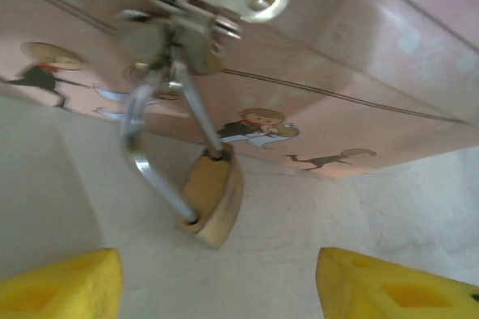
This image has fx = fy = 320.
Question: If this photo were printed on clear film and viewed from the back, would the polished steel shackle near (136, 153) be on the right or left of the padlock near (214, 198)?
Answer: Right

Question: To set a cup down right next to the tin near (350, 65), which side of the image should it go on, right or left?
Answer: Right

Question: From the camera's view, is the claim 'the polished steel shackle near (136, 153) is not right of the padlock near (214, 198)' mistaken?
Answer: No

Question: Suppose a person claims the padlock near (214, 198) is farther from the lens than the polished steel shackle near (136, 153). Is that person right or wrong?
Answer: Right

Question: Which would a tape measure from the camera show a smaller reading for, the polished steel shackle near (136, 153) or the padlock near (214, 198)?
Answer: The polished steel shackle

